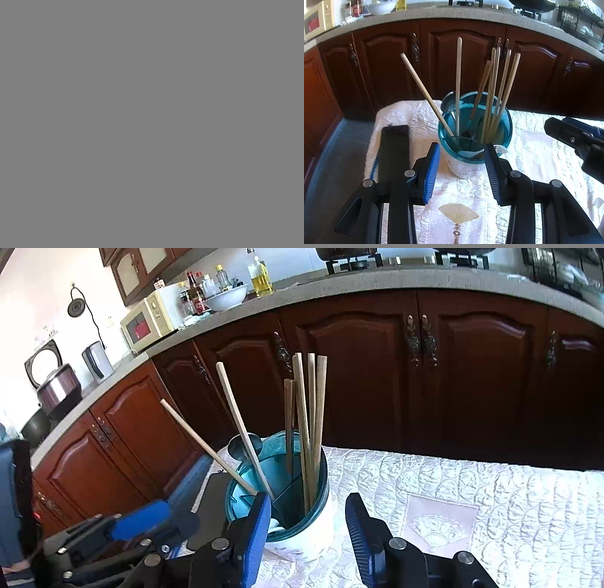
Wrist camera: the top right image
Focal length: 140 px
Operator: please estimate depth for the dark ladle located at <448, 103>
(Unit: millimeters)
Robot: The dark ladle located at <448, 103> appears at a camera distance of 219mm.
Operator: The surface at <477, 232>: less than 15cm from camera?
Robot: No.
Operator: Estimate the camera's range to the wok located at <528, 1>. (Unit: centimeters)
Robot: Looking through the camera, the wok located at <528, 1> is about 50.2cm away.
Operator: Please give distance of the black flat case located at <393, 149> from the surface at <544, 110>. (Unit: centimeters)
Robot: The distance of the black flat case located at <393, 149> from the surface at <544, 110> is about 92.1cm.
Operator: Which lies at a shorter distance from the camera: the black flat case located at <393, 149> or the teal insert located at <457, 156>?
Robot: Depth-wise, of the black flat case located at <393, 149> and the teal insert located at <457, 156>, the nearer is the teal insert.
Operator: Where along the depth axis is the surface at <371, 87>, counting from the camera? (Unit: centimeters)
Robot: The surface at <371, 87> is at a depth of 78.7cm.
